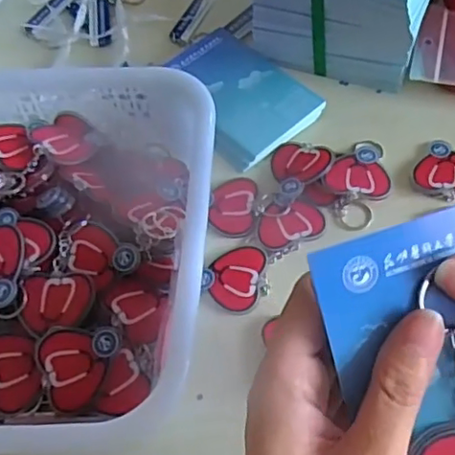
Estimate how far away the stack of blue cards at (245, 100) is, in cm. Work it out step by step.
Edge pixels: (207, 34), (285, 143)
Real size ~ 11.5 cm
Size in the image = sqrt((285 - 207)**2 + (143 - 34)**2) = 134 px
Focal length ~ 600 px
Depth = focal length * real size / size in the image = 600 * 11.5 / 134 = 51.5 cm
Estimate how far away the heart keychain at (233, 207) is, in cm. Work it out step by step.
Edge pixels: (234, 178), (233, 237)
Real size ~ 4.5 cm
Size in the image = sqrt((234 - 233)**2 + (237 - 178)**2) = 59 px
Depth = focal length * real size / size in the image = 600 * 4.5 / 59 = 45.8 cm
